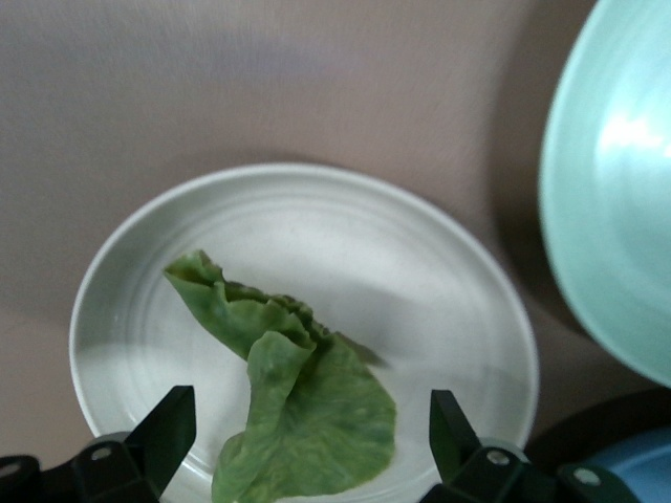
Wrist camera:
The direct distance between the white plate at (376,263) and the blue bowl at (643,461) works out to 14 centimeters.
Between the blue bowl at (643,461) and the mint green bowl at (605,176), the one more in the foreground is the mint green bowl.
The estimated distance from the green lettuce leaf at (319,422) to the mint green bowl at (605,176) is 16 centimeters.
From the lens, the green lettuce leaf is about 19 centimeters away.
